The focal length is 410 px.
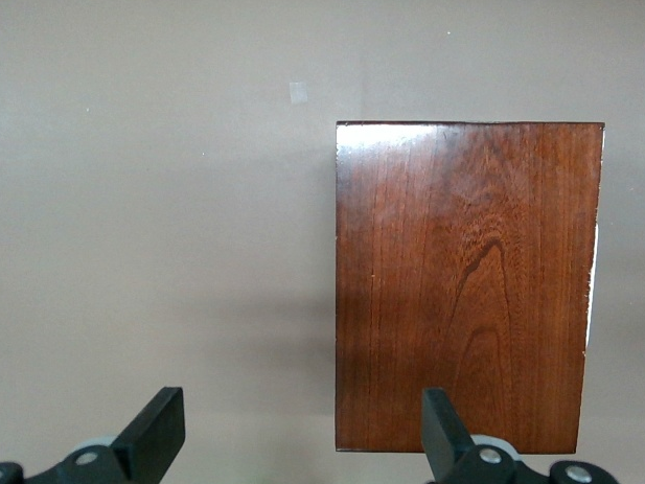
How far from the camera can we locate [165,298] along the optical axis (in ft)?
2.073

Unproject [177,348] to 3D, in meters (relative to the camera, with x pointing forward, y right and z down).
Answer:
(0.640, -0.230, 0.169)

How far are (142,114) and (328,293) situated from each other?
38.4 centimetres

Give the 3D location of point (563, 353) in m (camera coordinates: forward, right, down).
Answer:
(0.406, 0.247, 0.114)

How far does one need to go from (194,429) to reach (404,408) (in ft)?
1.305

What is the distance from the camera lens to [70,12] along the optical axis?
1.926ft

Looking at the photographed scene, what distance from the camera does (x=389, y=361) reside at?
0.412m

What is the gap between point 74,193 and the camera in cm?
61.8

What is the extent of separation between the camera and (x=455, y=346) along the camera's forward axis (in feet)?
1.340

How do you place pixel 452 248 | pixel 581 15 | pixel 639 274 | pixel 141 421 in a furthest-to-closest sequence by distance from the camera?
pixel 639 274, pixel 581 15, pixel 452 248, pixel 141 421

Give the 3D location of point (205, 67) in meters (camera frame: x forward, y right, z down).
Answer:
(0.589, -0.170, -0.253)

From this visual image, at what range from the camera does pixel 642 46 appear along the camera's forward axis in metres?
0.564

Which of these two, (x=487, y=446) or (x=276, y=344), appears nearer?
(x=487, y=446)

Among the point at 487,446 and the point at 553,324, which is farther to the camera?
the point at 553,324

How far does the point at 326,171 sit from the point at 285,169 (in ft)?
0.198

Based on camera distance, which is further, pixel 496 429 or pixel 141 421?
pixel 496 429

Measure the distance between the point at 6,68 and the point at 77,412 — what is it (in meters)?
0.539

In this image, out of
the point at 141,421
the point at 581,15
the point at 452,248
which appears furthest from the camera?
the point at 581,15

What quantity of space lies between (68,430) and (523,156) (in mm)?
775

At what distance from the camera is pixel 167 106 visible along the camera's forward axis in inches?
23.54

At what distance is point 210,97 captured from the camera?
59.4 centimetres

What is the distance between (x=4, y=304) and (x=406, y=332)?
0.632 meters

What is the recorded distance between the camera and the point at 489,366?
41.0cm
